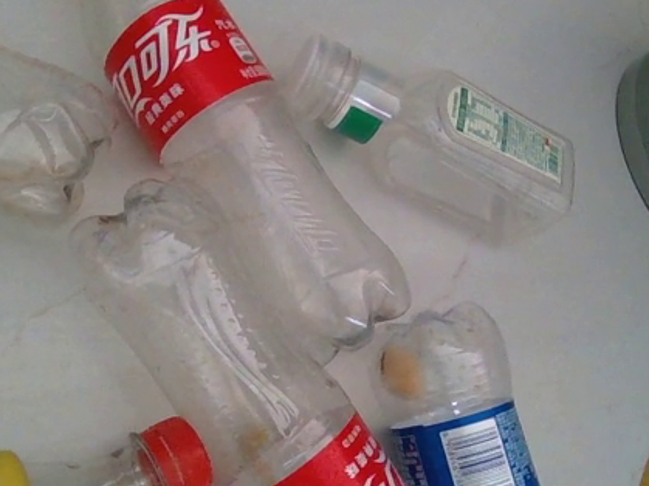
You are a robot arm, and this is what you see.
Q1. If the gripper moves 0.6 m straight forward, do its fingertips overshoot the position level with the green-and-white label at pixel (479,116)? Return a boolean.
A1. True

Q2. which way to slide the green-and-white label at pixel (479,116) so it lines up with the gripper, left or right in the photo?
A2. Left.

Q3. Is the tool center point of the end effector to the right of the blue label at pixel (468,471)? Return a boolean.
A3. False

